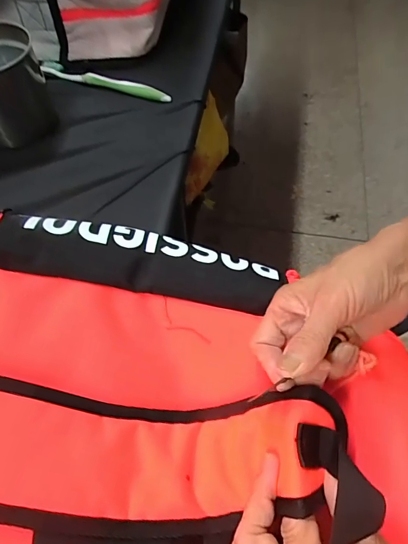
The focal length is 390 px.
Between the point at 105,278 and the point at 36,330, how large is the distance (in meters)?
0.068

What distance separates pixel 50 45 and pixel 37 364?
0.460m

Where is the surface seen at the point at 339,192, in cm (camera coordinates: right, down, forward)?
(49.6, -29.1, 142.0)

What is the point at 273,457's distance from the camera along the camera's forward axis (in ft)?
0.826

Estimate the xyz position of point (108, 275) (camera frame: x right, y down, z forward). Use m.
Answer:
(-0.081, 0.003, 0.331)

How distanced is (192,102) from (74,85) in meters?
0.160

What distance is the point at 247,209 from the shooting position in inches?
52.83

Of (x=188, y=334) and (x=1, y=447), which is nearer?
(x=1, y=447)

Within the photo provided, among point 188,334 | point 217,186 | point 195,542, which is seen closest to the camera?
point 195,542

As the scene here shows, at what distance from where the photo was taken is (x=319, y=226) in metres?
1.340

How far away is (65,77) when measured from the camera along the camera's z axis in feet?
1.668

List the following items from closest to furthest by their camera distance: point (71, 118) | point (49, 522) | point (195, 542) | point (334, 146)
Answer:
point (49, 522) → point (195, 542) → point (71, 118) → point (334, 146)

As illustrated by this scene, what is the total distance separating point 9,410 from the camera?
0.252 m

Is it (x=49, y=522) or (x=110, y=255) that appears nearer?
(x=49, y=522)

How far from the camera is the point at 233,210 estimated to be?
4.362ft

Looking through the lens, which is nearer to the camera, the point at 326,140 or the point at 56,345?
the point at 56,345

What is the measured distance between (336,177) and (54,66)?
47.22 inches

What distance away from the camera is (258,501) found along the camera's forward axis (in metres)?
0.239

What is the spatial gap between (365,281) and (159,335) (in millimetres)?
164

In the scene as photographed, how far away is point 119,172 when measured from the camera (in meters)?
0.431

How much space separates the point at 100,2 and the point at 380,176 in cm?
124.0

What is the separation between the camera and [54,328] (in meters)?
0.300

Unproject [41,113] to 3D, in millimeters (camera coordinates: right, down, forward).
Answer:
(-181, -177, 434)
